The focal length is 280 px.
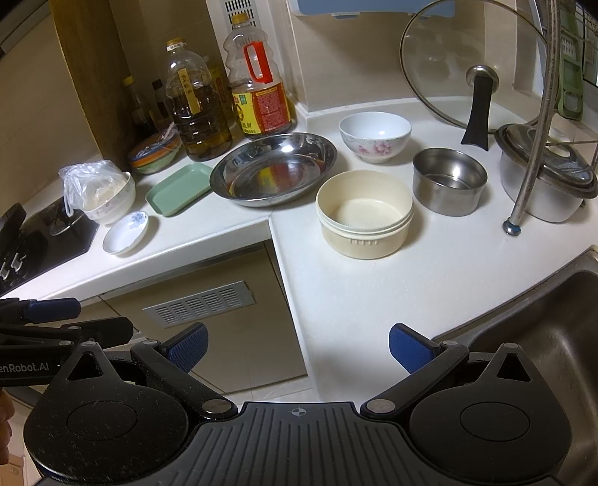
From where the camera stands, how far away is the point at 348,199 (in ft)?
1.223

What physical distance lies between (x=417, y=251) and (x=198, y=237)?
299 mm

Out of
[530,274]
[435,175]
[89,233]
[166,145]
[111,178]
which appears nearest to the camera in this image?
[530,274]

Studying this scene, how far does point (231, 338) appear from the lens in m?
0.648

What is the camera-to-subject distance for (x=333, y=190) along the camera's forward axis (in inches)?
13.74

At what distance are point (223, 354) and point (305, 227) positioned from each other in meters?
0.504

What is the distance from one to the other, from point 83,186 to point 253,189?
33.4 centimetres

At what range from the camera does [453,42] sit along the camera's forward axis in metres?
0.398

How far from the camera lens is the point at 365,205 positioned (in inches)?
14.69

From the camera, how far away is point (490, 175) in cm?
37.9

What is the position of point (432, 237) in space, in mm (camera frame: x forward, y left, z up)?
(316, -167, 25)

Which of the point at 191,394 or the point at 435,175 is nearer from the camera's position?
the point at 191,394

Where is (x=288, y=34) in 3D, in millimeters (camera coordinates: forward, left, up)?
(404, 16, 422)

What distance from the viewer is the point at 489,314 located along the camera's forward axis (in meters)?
0.241

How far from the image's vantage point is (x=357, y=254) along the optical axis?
0.307 m

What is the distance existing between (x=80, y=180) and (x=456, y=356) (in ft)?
1.949

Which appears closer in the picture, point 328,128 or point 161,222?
point 161,222
